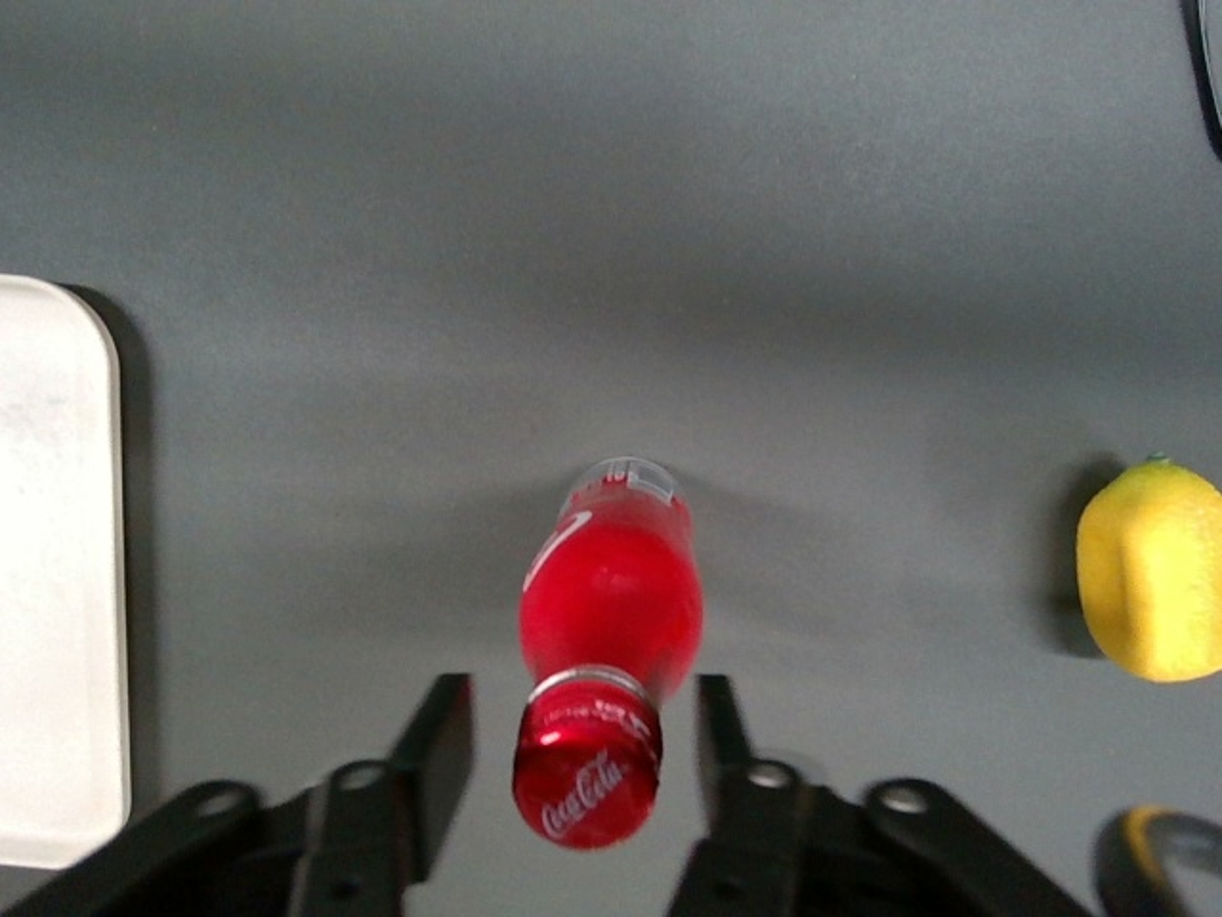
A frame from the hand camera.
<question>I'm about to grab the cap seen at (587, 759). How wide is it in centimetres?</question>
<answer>2.5 cm.</answer>
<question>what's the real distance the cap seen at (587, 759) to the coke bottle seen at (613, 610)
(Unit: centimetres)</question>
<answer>5.1 cm.</answer>
